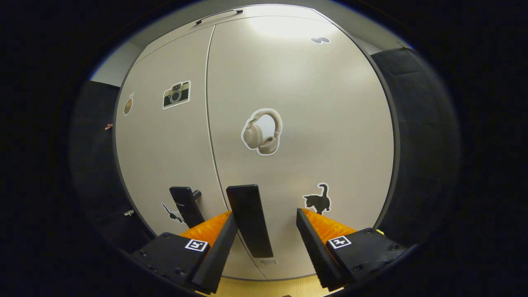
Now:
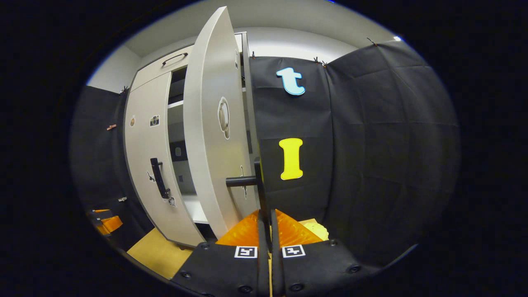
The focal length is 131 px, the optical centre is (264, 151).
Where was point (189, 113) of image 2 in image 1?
moved
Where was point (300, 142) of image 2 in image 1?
hidden
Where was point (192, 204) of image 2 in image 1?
hidden
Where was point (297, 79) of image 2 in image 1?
hidden
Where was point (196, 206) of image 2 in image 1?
hidden
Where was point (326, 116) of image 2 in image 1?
hidden
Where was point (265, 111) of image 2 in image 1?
hidden
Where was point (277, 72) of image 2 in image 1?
hidden
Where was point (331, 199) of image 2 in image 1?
hidden
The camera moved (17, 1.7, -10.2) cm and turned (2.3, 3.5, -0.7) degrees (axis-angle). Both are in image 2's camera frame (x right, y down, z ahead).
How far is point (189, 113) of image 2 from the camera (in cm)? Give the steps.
In image 1: it moved, so can't triangulate
Depth ≈ 7.5 cm
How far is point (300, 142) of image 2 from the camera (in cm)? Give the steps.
In image 1: hidden, so can't triangulate
Depth ≈ 83.3 cm
